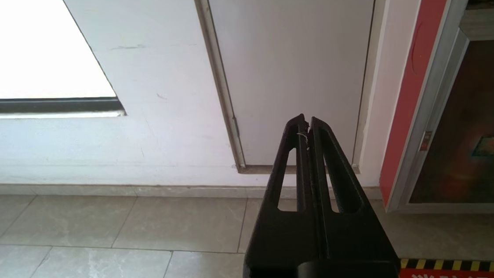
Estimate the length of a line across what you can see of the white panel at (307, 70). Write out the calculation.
Real size ≈ 49.6 cm
Endpoints: (224, 70), (364, 70)
Apparent size = 364 − 224 = 140 px
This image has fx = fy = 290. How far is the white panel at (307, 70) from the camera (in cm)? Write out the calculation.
Depth = focal length × real size ÷ apparent size = 290 × 49.6 ÷ 140 = 102.7 cm
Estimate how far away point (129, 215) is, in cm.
143.5
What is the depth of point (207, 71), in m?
1.005
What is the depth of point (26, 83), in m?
1.187
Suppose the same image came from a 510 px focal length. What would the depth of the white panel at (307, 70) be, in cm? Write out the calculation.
Depth = focal length × real size ÷ apparent size = 510 × 49.6 ÷ 140 = 180.7 cm
